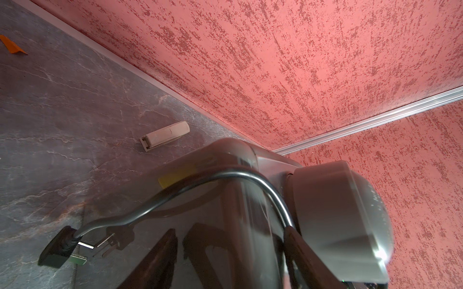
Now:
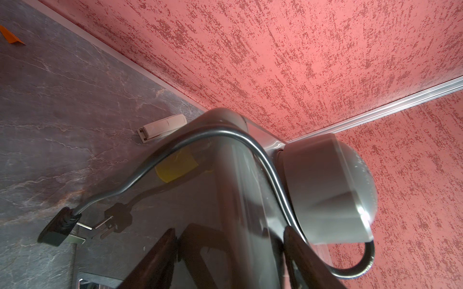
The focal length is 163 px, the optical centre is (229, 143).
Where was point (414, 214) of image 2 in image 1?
[417, 223]
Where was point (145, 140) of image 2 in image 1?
[147, 149]
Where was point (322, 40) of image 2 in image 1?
[328, 48]
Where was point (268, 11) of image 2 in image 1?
[274, 19]
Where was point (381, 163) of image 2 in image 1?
[385, 170]
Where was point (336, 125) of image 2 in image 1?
[339, 130]
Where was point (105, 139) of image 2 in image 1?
[107, 149]
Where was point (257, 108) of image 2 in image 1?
[260, 112]
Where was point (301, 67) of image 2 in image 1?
[305, 74]
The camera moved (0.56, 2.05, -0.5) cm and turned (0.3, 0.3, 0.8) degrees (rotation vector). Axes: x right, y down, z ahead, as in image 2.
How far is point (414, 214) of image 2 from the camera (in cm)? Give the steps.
In image 1: (417, 223)
Lens distortion: small, but non-square pixels can throw off triangulation
Depth: about 58.8 cm
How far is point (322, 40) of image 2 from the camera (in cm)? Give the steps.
In image 1: (328, 48)
Lens distortion: small, but non-square pixels can throw off triangulation
Depth: about 39.0 cm
